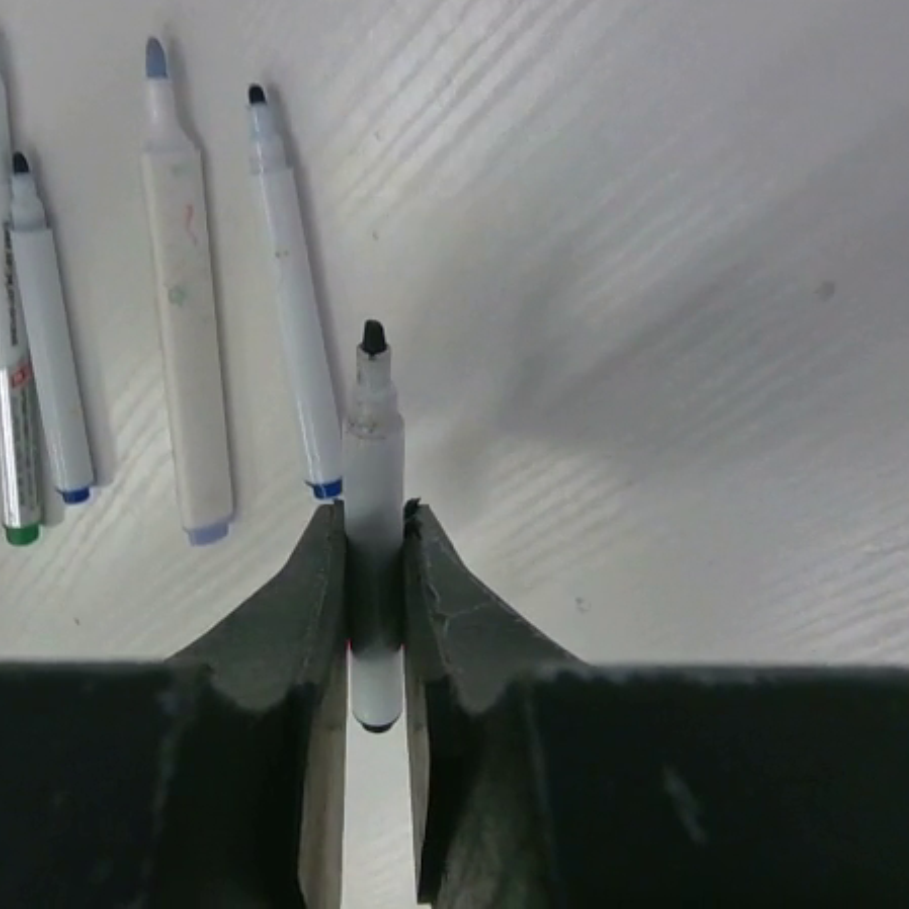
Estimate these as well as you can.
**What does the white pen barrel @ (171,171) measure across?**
1.2 cm.

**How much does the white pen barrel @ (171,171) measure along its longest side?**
9.0 cm.

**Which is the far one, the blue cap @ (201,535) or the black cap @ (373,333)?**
The blue cap.

